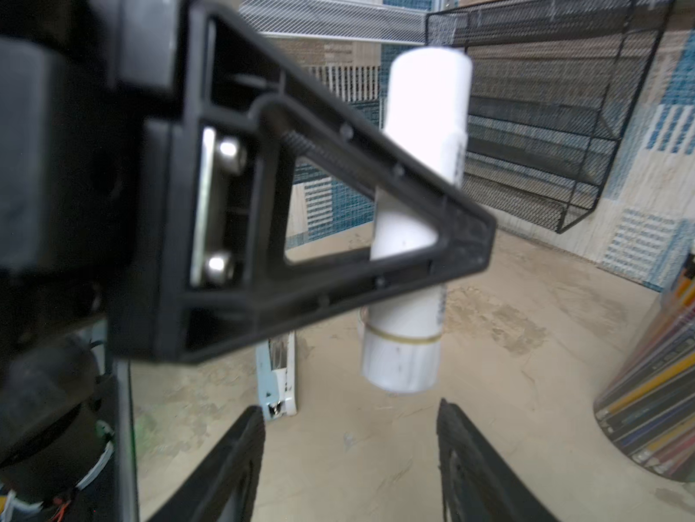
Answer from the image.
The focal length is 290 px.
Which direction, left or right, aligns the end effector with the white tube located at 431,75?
right
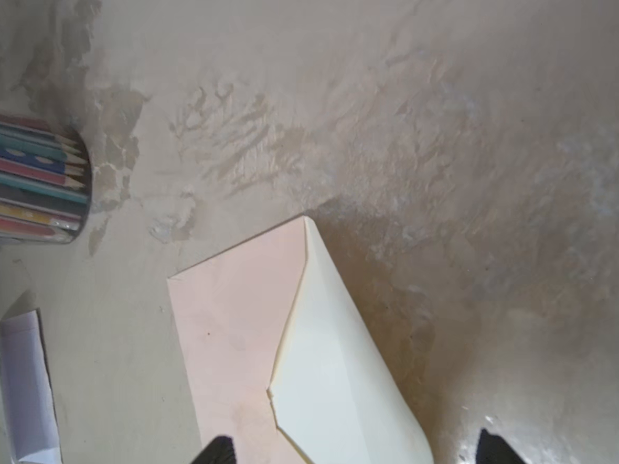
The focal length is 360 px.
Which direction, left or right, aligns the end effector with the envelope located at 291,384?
left
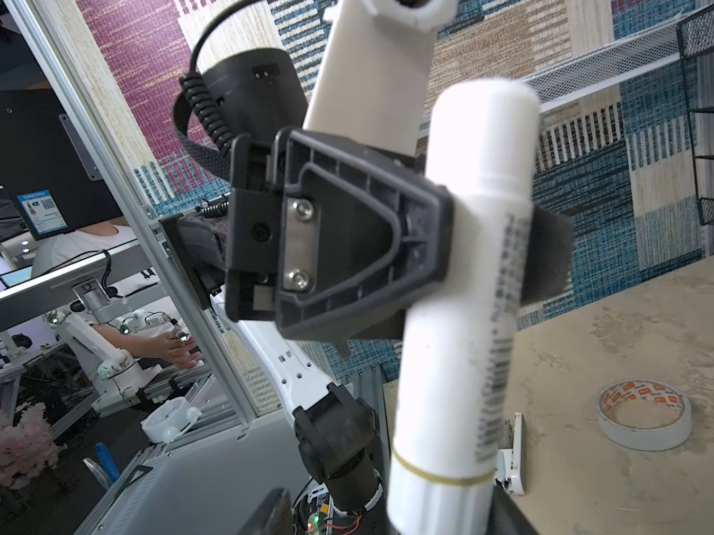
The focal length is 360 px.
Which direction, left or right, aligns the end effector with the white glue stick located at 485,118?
right
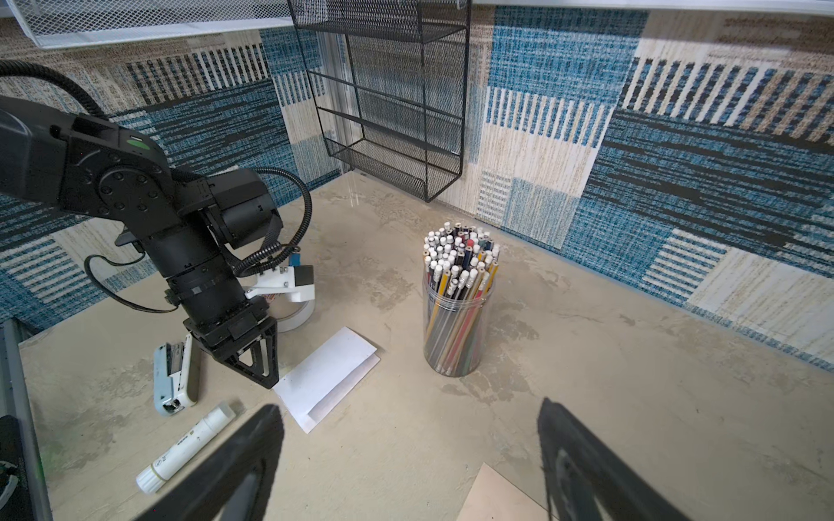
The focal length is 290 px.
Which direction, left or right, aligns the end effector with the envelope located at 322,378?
left
